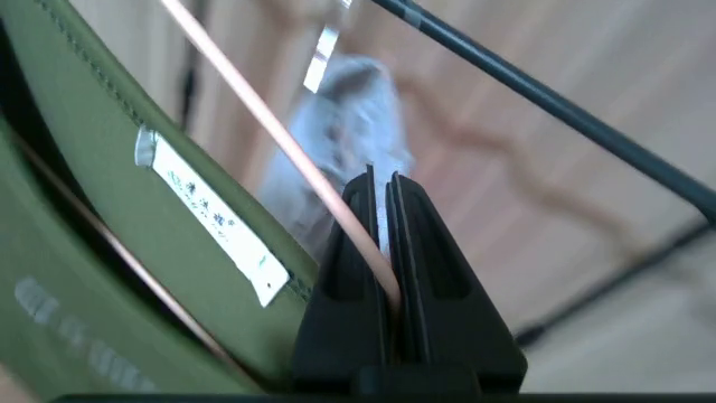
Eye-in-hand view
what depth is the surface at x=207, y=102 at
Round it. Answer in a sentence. It's 87 centimeters away.
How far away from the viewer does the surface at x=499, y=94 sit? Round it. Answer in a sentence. I'd say 63 centimeters.
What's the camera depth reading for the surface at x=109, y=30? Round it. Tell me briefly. Looks like 82 centimeters.
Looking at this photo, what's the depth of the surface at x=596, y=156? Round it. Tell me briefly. Approximately 64 centimeters.
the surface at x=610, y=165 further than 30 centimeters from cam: Yep
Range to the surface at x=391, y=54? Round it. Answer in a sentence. It's about 65 centimeters away.
